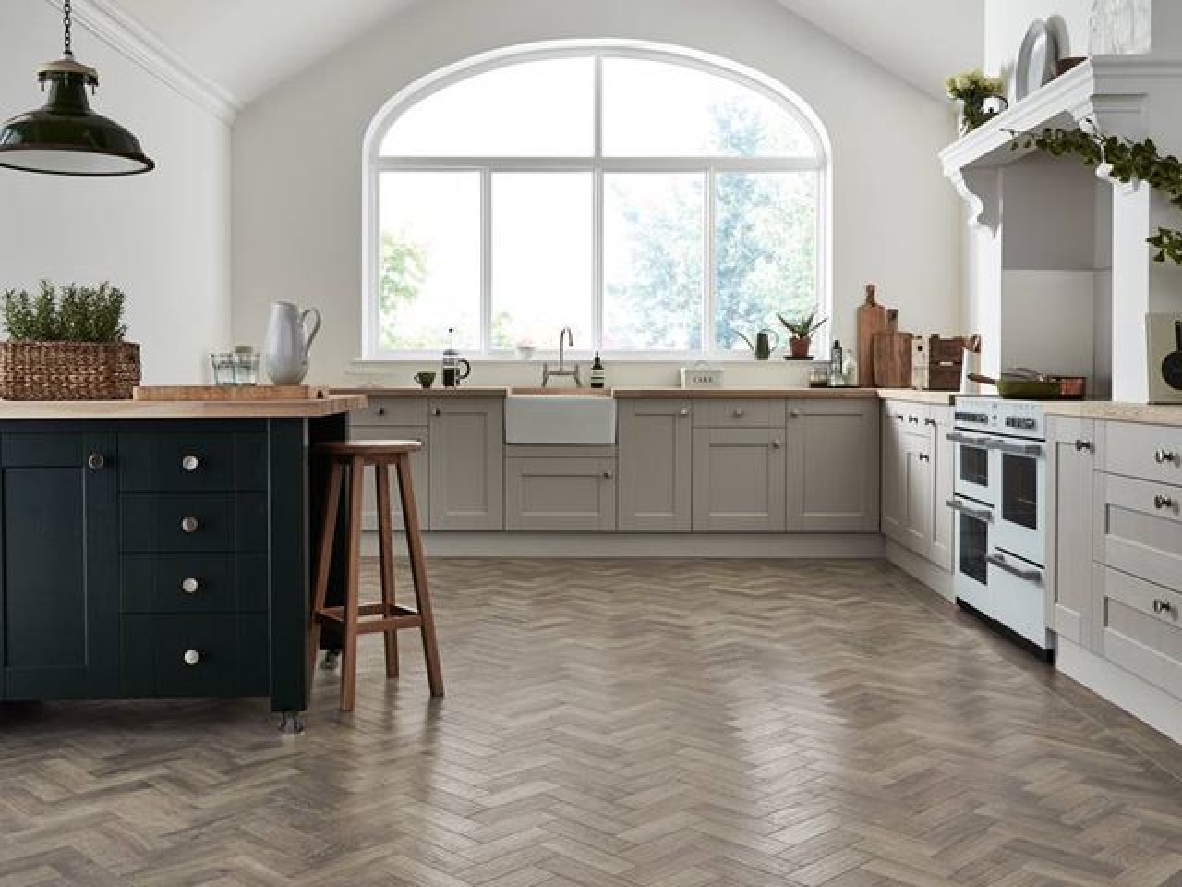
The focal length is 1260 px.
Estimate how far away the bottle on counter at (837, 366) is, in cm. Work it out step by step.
Endpoints: (836, 339), (837, 387)
Real size ≈ 26.5 cm
Size in the image = √((837 − 836)² + (387 − 339)²) = 48 px
Depth = focal length × real size / size in the image = 1260 × 26.5 / 48 = 695.6 cm
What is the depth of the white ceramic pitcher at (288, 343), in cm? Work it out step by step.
Endpoints: (295, 303), (278, 385)
Real size ≈ 24.6 cm
Size in the image = √((295 − 278)² + (385 − 303)²) = 84 px
Depth = focal length × real size / size in the image = 1260 × 24.6 / 84 = 369.0 cm
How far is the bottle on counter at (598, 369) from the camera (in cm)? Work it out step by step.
Endpoints: (597, 351), (597, 388)
Real size ≈ 21.1 cm
Size in the image = 388 − 351 = 37 px
Depth = focal length × real size / size in the image = 1260 × 21.1 / 37 = 718.5 cm
